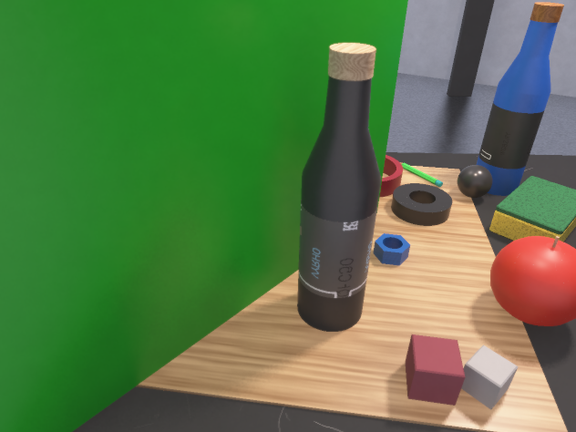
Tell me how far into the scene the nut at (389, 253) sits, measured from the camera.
461 millimeters
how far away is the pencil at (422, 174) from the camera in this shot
628 millimeters
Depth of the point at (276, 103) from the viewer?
339 millimeters
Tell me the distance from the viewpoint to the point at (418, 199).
571 millimeters
